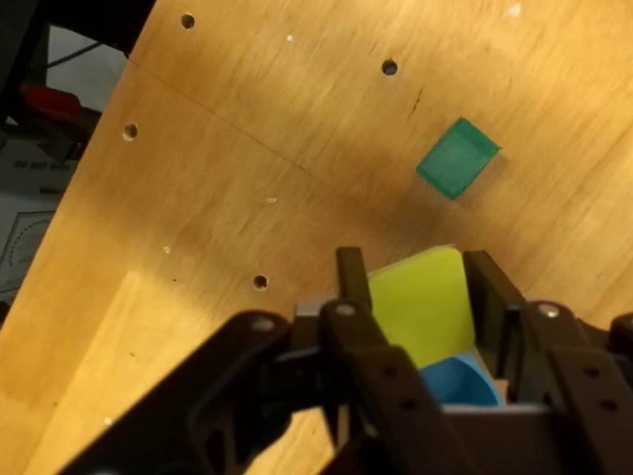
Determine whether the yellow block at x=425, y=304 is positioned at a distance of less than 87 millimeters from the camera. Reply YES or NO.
NO

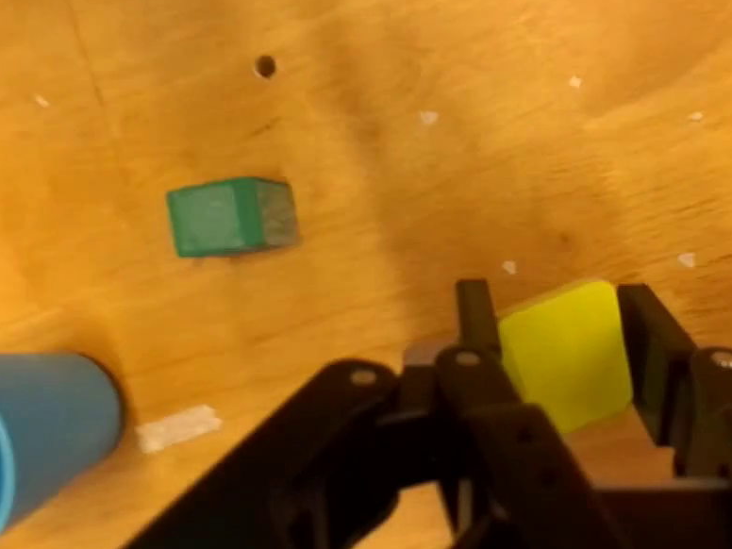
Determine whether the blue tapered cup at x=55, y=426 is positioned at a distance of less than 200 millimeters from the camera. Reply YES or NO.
NO

